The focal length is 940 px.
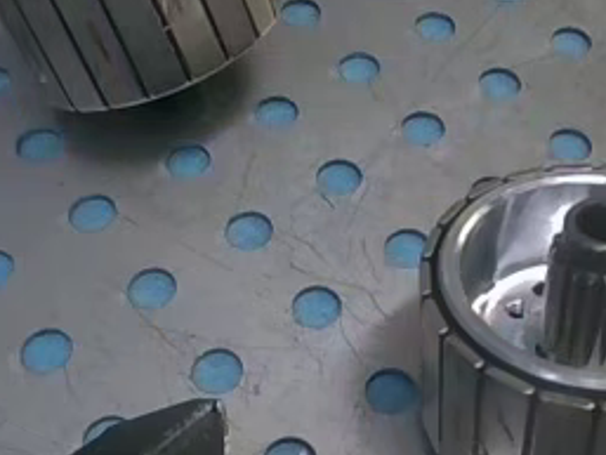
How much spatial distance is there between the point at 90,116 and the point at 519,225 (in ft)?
0.220

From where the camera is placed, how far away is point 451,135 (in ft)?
0.441

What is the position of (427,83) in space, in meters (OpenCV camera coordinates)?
(0.019, -0.021, 0.141)

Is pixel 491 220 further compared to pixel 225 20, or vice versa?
pixel 225 20

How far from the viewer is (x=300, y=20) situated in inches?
5.95

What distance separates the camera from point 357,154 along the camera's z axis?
0.133 m

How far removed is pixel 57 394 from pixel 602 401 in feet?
0.213

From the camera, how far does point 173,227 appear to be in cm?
12.7

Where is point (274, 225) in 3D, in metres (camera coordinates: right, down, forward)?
(-0.004, 0.000, 0.126)

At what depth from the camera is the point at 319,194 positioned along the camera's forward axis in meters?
0.129

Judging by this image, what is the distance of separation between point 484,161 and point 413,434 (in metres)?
0.043

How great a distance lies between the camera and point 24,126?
0.458ft

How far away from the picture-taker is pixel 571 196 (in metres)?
0.104

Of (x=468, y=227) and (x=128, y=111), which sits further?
(x=128, y=111)

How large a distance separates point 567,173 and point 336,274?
3.3 centimetres

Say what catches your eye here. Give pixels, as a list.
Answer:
- metal roller (593, 357)

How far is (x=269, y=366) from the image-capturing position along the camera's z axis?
0.372ft

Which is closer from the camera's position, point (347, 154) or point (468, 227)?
point (468, 227)
